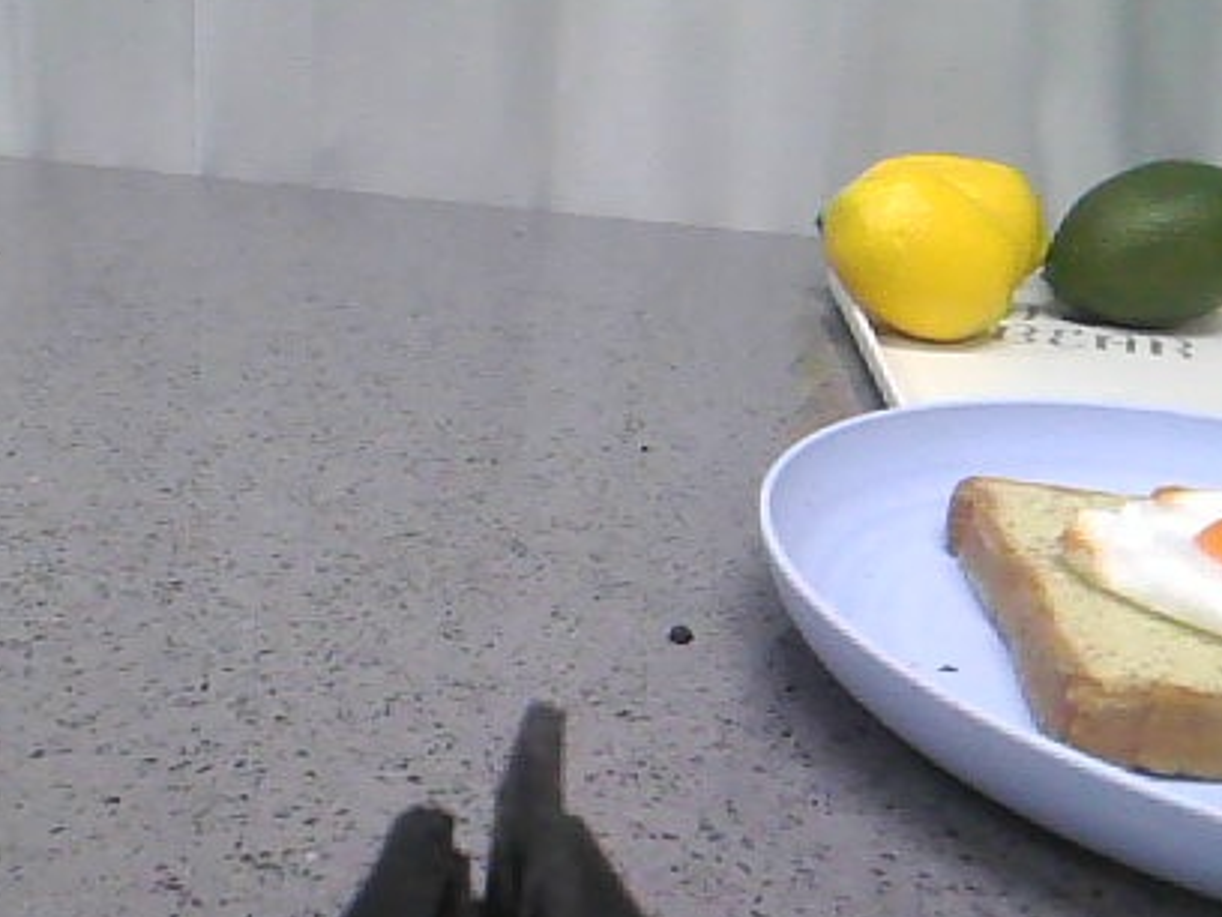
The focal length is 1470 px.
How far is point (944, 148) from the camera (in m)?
0.74
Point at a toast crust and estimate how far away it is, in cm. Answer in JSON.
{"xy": [1145, 693], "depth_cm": 28.1}
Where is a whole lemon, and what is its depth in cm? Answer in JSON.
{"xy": [926, 259], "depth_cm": 54.5}
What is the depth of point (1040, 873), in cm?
26.7
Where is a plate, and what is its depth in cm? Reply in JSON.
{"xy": [873, 588], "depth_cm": 35.3}
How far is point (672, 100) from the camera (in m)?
0.74
